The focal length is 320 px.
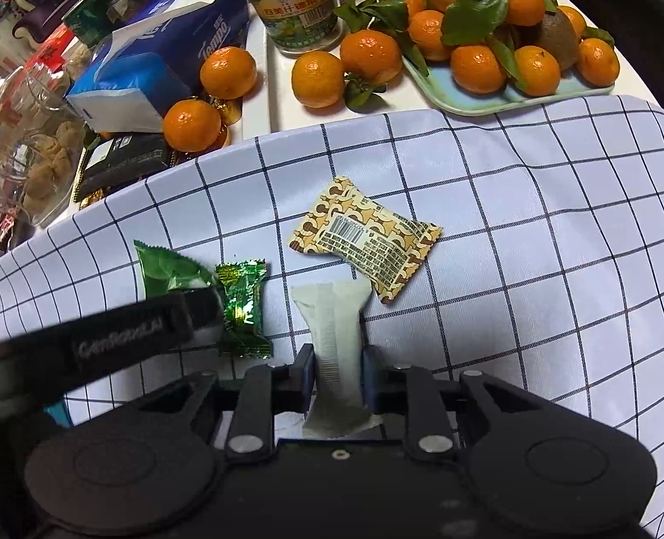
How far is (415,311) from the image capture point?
172mm

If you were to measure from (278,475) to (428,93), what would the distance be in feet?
0.73

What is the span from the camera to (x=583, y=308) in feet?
0.48

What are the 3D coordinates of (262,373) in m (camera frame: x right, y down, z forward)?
(-0.020, 0.030, 0.089)

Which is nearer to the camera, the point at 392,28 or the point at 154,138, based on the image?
the point at 392,28

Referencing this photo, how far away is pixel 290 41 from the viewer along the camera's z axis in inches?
8.69

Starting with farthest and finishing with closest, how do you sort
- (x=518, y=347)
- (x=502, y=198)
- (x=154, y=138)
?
(x=154, y=138) > (x=502, y=198) > (x=518, y=347)

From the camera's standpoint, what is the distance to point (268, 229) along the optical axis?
0.20m

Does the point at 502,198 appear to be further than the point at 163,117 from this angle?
No

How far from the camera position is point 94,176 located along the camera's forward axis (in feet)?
0.75

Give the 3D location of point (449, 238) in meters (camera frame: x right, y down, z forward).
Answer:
(0.067, -0.018, 0.178)

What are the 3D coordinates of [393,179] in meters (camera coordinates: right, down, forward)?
(0.038, -0.056, 0.193)

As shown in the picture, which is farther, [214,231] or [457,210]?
[214,231]

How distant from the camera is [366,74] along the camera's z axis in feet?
0.63

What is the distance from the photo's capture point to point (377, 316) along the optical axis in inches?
6.93

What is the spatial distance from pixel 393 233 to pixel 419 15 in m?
0.17

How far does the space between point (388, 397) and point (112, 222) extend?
22.9 centimetres

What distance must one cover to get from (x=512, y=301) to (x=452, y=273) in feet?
0.13

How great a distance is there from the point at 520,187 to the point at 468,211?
3.9 centimetres

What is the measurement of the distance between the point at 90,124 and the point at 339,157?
0.763 ft

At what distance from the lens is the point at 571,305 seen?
0.15 metres

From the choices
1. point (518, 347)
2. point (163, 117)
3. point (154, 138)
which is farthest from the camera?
point (154, 138)

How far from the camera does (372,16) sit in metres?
0.18
